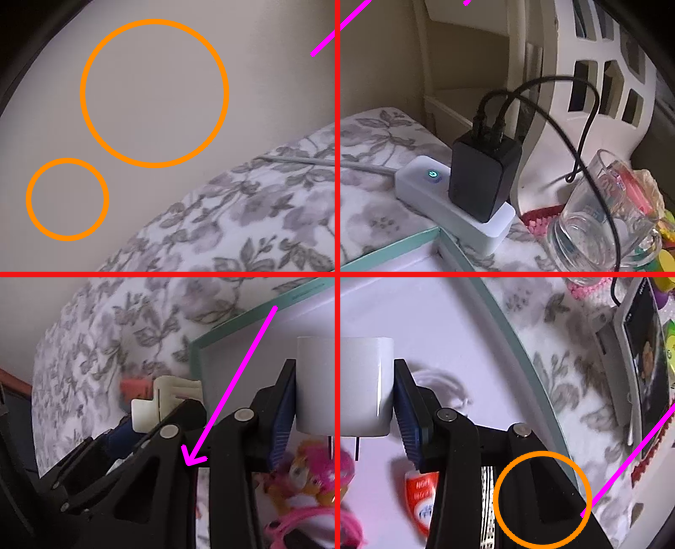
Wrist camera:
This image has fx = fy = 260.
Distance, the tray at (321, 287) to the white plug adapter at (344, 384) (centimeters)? 11.0 centimeters
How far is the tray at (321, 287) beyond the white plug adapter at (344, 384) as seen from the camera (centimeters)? 10.0 centimeters
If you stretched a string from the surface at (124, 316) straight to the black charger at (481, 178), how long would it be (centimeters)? 44.7 centimeters
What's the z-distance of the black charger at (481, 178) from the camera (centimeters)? 15.0 centimeters
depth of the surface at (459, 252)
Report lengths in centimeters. 17.7 centimeters
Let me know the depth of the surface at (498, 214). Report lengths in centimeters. 18.4 centimeters
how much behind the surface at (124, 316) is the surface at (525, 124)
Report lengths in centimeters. 8.4 centimeters
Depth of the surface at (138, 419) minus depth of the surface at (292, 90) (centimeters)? -18.3 centimeters
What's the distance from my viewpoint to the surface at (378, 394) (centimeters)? 9.9 centimeters
